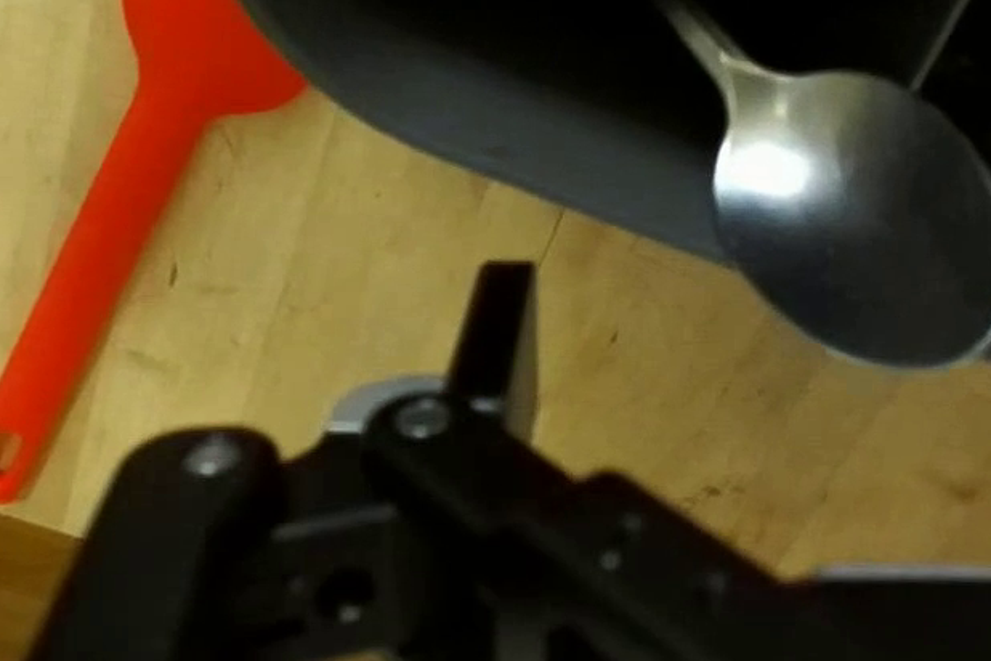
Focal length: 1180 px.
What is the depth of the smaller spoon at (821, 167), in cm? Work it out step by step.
Real span ≈ 3.5 cm
Edge pixels: (766, 297), (863, 73)
Apparent span = √((863 − 766)² + (297 − 73)²) = 244 px
Depth = focal length × real span ÷ apparent span = 1180 × 3.5 ÷ 244 = 16.9 cm
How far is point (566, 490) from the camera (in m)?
0.097
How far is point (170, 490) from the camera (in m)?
0.102
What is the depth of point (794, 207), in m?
0.164
